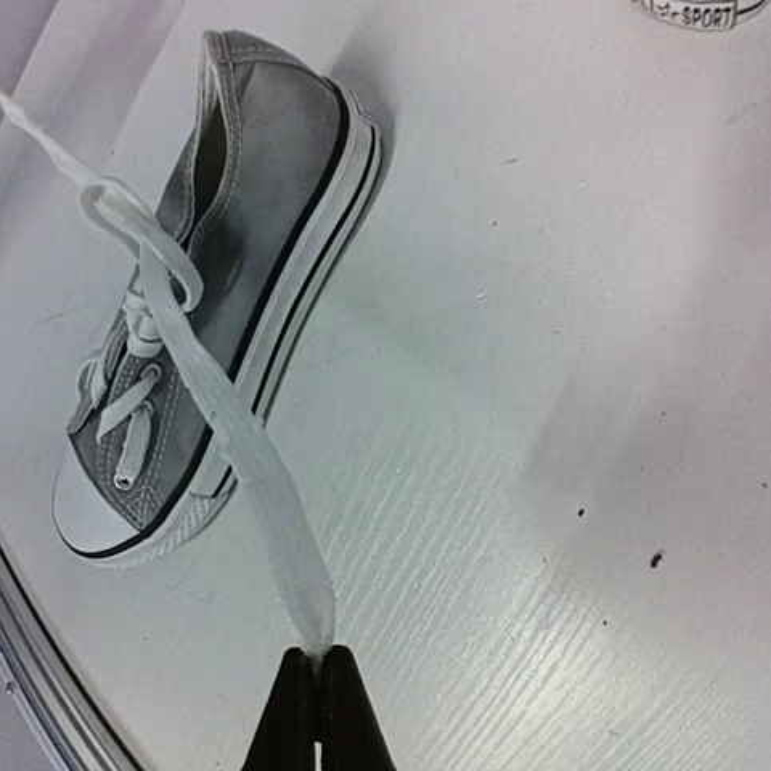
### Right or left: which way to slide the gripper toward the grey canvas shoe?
left

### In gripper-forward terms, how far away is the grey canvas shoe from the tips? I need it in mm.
147 mm

